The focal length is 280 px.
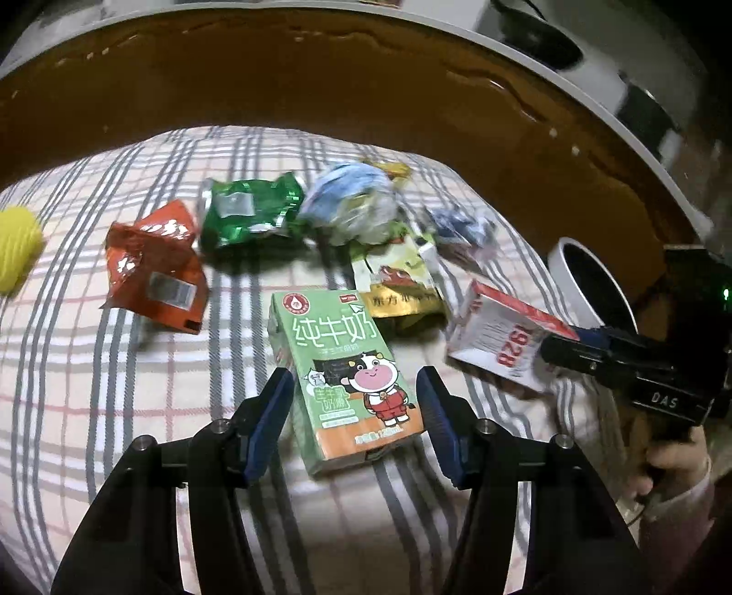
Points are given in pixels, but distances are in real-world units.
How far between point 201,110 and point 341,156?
0.659 m

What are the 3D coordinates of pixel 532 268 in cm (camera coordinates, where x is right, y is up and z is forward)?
(20.7, 3.9, 27.7)

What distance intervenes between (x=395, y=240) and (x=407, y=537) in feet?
0.612

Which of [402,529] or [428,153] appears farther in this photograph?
[428,153]

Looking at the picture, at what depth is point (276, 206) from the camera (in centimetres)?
17.4

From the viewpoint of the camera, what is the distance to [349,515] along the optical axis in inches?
4.22

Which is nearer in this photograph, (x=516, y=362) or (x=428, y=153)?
(x=516, y=362)

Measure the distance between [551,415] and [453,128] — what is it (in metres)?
0.747

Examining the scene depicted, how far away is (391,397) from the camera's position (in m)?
0.119

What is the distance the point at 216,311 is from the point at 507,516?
16.8cm

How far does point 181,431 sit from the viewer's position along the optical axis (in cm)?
11.1

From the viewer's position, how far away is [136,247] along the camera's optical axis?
0.343ft

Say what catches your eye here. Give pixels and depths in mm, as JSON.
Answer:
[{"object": "crumpled orange-red foil snack wrapper", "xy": [155, 270], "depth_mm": 119}, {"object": "crumpled green foil packet", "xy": [249, 213], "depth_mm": 170}, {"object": "cartoon cow", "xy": [374, 375], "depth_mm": 124}, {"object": "plaid grey-and-pink tablecloth", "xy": [137, 389], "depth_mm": 114}]

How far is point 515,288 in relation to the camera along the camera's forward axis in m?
0.253

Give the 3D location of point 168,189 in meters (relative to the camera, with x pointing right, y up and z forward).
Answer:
(-0.170, 0.104, 0.206)

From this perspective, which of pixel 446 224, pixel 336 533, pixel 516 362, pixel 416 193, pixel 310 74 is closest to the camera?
pixel 336 533

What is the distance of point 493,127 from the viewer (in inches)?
22.20

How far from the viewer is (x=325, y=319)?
13.6cm
